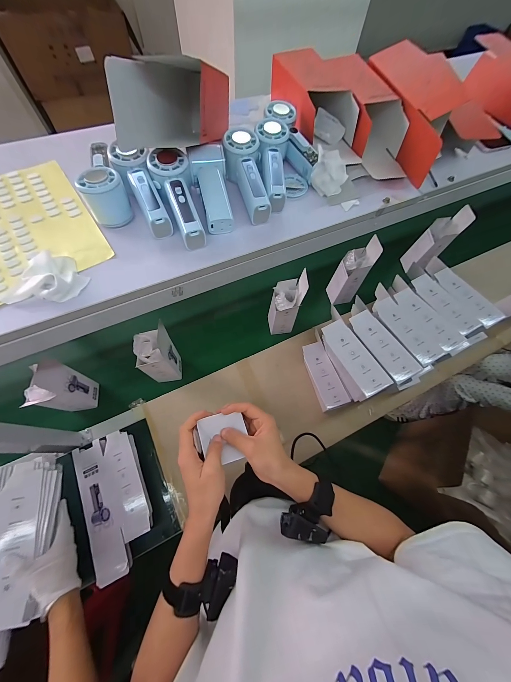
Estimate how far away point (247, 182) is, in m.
0.384
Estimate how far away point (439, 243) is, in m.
0.855
